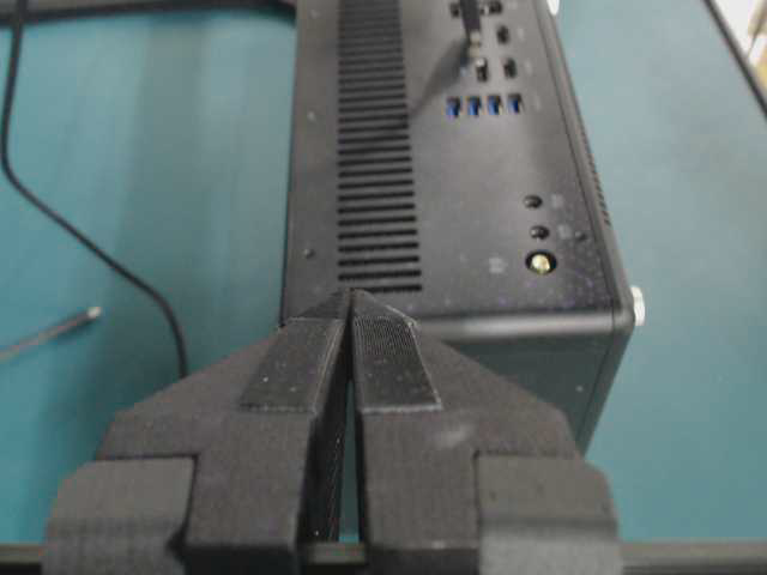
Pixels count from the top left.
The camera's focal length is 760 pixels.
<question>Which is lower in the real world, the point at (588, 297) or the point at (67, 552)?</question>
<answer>point at (588, 297)</answer>
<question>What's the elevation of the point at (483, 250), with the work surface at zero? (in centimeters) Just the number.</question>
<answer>19.3</answer>
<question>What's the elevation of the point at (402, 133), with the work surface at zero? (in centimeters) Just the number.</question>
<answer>19.3</answer>
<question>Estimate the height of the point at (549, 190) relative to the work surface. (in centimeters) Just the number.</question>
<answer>19.3</answer>
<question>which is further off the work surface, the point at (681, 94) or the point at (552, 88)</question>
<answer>point at (552, 88)</answer>
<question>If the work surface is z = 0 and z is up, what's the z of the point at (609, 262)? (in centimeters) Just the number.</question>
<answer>19.3</answer>
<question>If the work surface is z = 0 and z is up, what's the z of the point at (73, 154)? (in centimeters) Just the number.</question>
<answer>0.0</answer>
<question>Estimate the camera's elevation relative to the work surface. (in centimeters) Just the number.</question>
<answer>40.4</answer>
